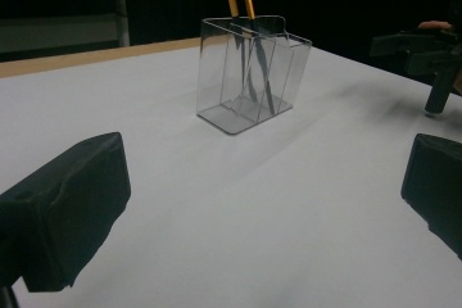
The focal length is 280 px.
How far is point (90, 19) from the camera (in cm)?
161.0
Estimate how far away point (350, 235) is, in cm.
21.2
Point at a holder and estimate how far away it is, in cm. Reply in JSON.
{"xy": [253, 60], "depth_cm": 25.8}
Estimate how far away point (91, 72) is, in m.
0.37
